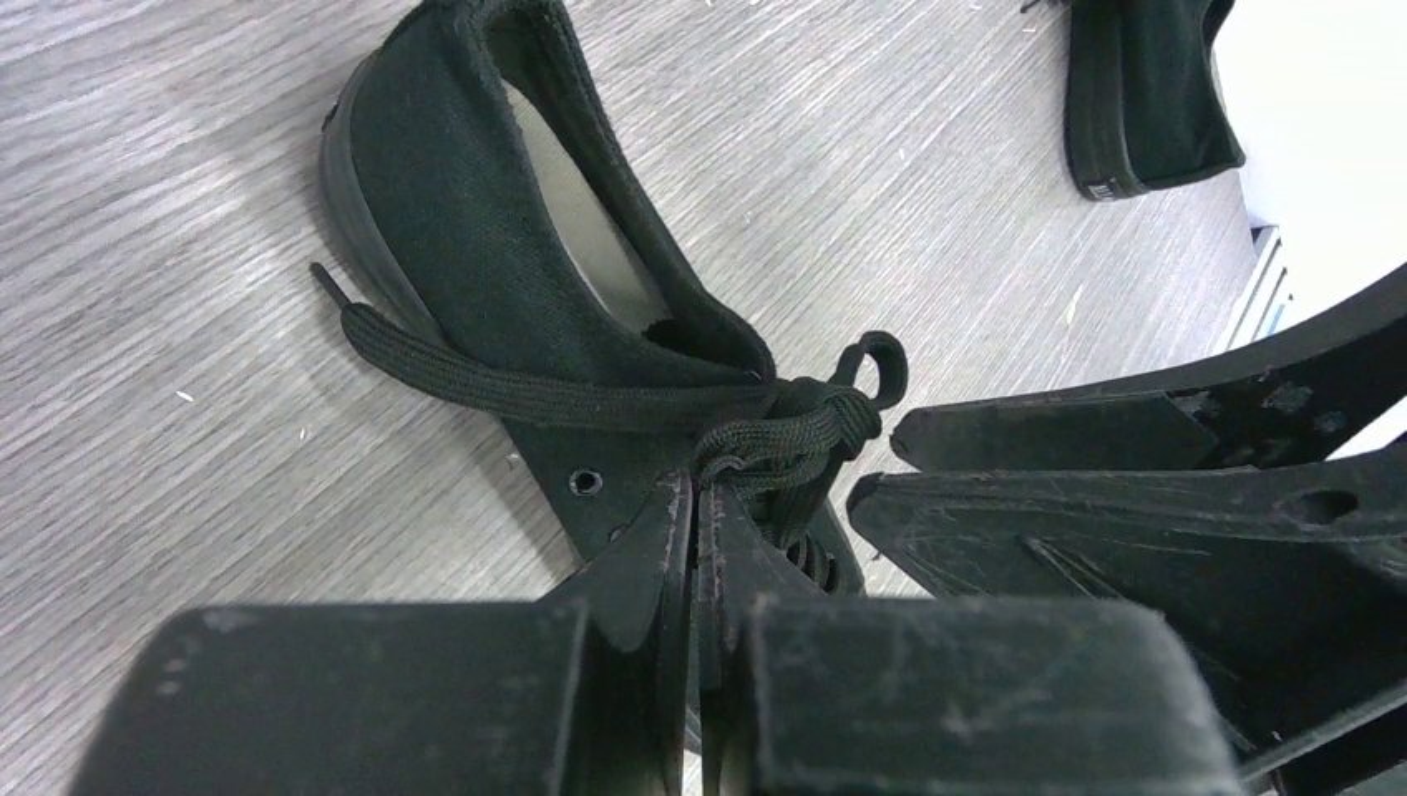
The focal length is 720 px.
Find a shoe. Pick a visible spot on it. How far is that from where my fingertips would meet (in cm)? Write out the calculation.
Where the fingertips would meet: pixel (687, 488), depth ≈ 14.9 cm
Shoe: pixel (564, 332), depth ≈ 15.5 cm
Forward = object depth - fingertip depth = 15.5 - 14.9 = 0.6 cm
Right of the fingertips ≈ -2.7 cm
Down from the fingertips ≈ -3.3 cm
Total distance = sqrt(forward^2 + right^2 + down^2) = sqrt(0.6^2 + (-2.7)^2 + (-3.3)^2) = 4.3 cm
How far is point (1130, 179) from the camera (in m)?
0.375
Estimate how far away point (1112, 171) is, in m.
0.377
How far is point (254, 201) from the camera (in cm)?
16.3
